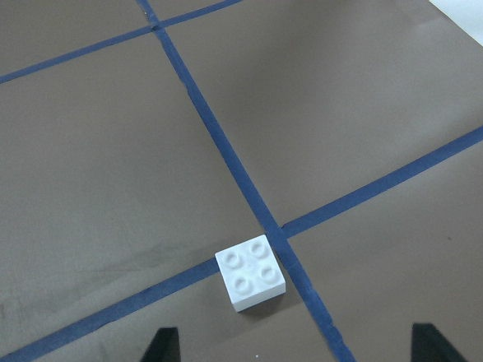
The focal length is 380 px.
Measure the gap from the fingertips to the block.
5.8 cm
